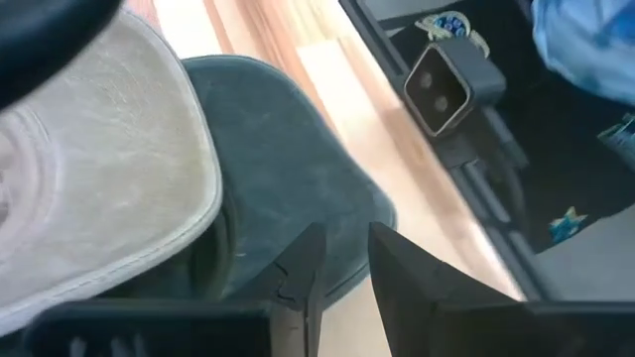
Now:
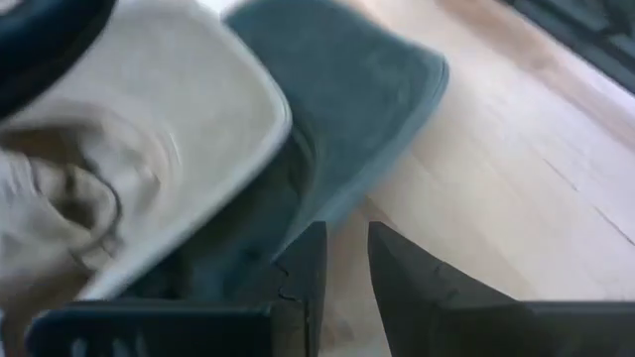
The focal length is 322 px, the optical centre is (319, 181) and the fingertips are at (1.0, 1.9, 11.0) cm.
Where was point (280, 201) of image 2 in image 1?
[170, 289]
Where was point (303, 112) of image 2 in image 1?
[232, 195]
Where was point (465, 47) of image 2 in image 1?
[407, 196]
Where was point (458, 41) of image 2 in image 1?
[401, 185]
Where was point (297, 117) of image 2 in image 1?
[228, 198]
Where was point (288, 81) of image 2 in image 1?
[229, 158]
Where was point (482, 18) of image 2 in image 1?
[426, 174]
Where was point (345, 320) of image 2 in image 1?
out of view
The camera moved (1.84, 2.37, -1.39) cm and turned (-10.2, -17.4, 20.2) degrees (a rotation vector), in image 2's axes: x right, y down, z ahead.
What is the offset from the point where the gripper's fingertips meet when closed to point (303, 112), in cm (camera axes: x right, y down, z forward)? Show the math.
Same point in image 1: (232, 195)
Lens distortion: small
With the camera's turn undone = (232, 195) rotated by (10.2, 17.4, -20.2) degrees = (330, 150)
Shift in y = 150 - 112 = 38 px
Pixels from centre = 150 - 181 = -31 px
Depth = (focal length * move down - pixels from centre * move ahead) / shift = (322 * 2.37 - (-31) * (-1.39)) / 38 = (763.14 - 43.09) / 38 = 720.05 / 38 = 18.9 cm
Right of the camera = (x - centre x) * depth / focal length = (303 - 319) * 18.9 / 322 = -0.9 cm
Down from the camera = (y - centre y) * depth / focal length = (112 - 181) * 18.9 / 322 = -4.0 cm
From the fingertips = (right, down, depth) - fingertips = (-0.9, -4.0, 18.9) - (1.0, 1.9, 11.0) = (-1.9, -5.9, 7.9) cm
Would the fingertips close on that exact spot? no
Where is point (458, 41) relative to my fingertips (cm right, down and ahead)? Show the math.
Same point in image 1: (401, 185)
Lens distortion: small
With the camera's turn undone = (401, 185) rotated by (10.2, 17.4, -20.2) degrees = (504, 72)
Shift in x = 504 - 458 = 46 px
Pixels from centre = 504 - 319 = 185 px
Depth = (focal length * move right - pixels from centre * move ahead) / shift = (322 * 1.84 - 185 * (-1.39)) / 46 = (592.48 - (-257.15)) / 46 = 849.63 / 46 = 18.5 cm
Right of the camera ~ 8.1 cm
Down from the camera ~ -8.2 cm
From the fingertips = (right, down, depth) - fingertips = (8.1, -8.2, 18.5) - (1.0, 1.9, 11.0) = (7.1, -10.1, 7.5) cm
Would the fingertips close on that exact spot? no
